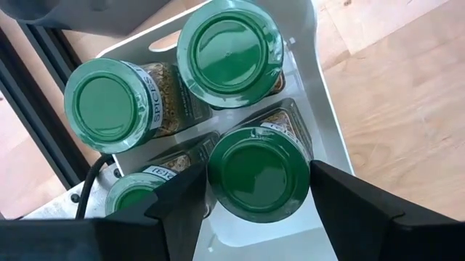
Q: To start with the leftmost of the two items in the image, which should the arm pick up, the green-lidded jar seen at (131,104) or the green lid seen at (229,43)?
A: the green-lidded jar
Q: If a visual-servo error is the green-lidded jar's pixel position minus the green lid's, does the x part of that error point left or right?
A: left
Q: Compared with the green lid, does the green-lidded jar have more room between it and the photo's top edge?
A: yes
